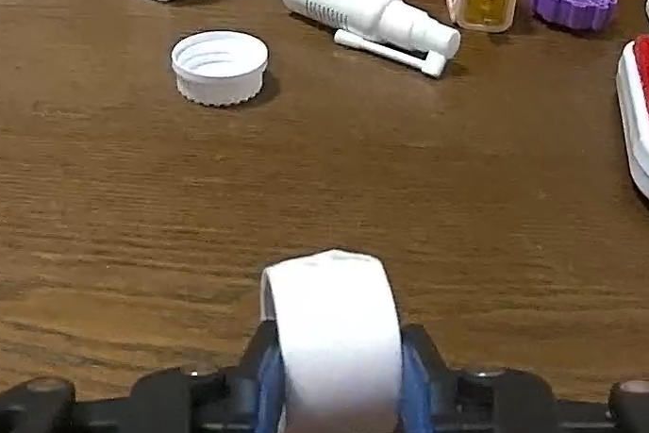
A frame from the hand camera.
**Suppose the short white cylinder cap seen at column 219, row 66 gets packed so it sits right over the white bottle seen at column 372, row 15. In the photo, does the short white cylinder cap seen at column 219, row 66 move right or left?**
right

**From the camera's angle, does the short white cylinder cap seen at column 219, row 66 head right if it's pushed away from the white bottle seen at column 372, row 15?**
no

